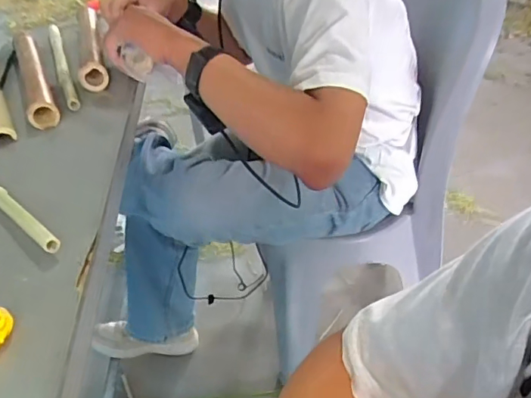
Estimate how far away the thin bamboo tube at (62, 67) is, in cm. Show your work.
Opposite edges: (50, 24), (74, 111)
True span: about 13.9 cm
Apparent span = sqrt((74 - 50)^2 + (111 - 24)^2) = 90 px
Focal length: about 500 px
Distance = focal length * true span / apparent span = 500 * 13.9 / 90 = 77.2 cm
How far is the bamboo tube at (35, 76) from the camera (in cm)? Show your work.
Opposite edges: (22, 32), (46, 129)
True span: about 14.0 cm
Apparent span = sqrt((46 - 22)^2 + (129 - 32)^2) = 100 px
Distance = focal length * true span / apparent span = 500 * 14.0 / 100 = 70.0 cm
